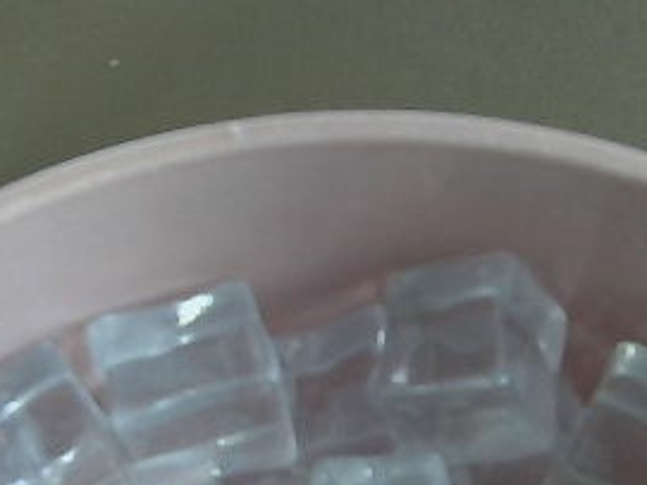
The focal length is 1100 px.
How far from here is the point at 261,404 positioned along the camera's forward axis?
160 mm

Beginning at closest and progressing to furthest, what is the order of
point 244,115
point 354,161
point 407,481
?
point 354,161, point 407,481, point 244,115

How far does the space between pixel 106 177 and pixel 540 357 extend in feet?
0.211

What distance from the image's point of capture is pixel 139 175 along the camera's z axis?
13.6 cm

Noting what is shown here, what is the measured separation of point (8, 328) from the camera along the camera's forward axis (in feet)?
0.510

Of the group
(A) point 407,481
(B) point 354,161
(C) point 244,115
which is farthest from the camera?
(C) point 244,115

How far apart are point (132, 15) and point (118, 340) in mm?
103

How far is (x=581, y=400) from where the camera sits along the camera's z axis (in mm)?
156

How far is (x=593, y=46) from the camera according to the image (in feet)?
0.762

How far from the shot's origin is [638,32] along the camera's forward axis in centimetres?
23.2

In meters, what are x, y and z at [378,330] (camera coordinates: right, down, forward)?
(0.008, 0.013, 0.158)

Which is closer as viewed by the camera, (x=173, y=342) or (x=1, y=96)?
(x=173, y=342)

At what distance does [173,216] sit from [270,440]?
0.038m

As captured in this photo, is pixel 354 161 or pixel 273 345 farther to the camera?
pixel 273 345

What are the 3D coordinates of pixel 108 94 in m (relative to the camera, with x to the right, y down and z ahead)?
(-0.045, -0.030, 0.237)

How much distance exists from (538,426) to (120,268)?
0.063m

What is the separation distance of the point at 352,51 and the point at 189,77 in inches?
1.35

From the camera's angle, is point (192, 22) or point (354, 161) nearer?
point (354, 161)

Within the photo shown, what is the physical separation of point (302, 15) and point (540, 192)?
11.2cm

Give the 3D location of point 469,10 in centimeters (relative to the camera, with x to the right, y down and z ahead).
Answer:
(3.1, -4.8, 23.6)

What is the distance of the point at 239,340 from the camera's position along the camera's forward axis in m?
0.160

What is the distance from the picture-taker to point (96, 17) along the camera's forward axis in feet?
0.791

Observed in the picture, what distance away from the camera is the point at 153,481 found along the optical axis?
16.1cm
